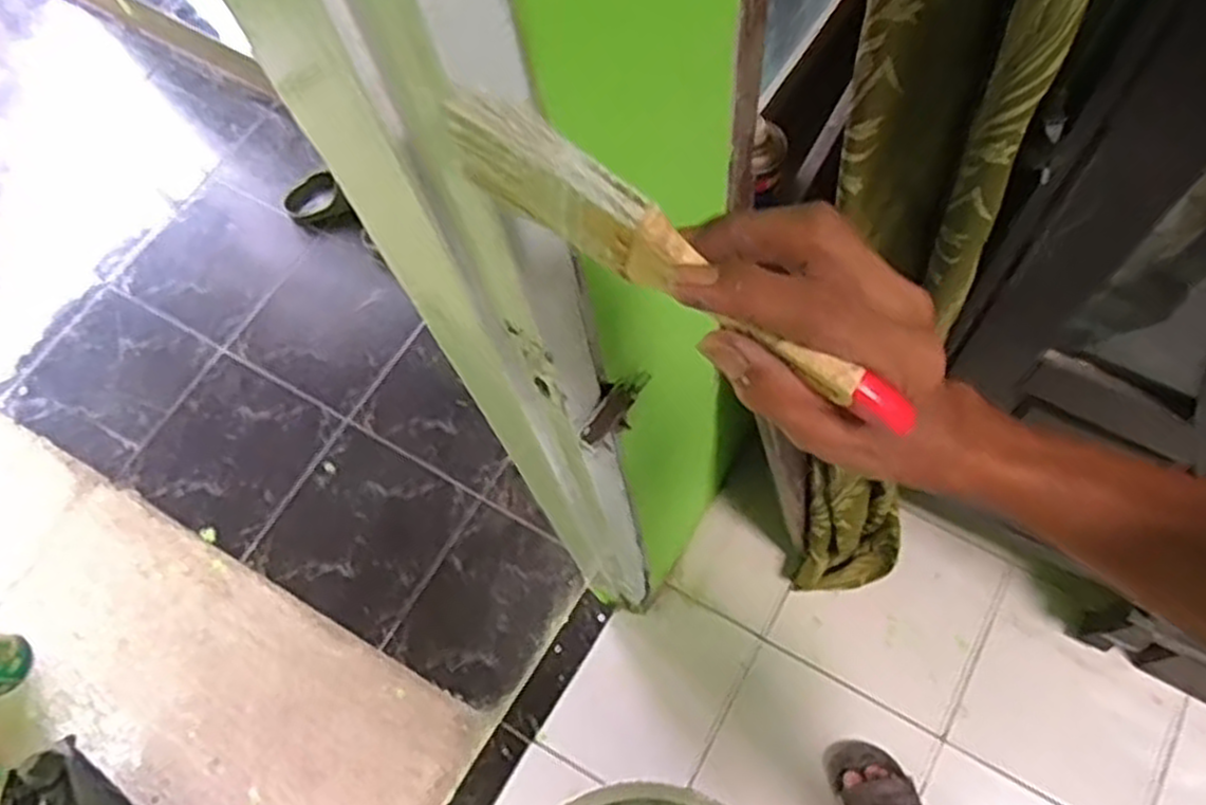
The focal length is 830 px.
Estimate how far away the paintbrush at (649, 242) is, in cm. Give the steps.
Opposite edges: (447, 99), (902, 435)
Actual span parallel to the image plane ≈ 18.5 cm
Span in pixels = √((902 − 447)² + (435 − 99)²) = 566 px
Depth = focal length × actual span ÷ span in pixels = 830 × 18.5 ÷ 566 = 27.1 cm
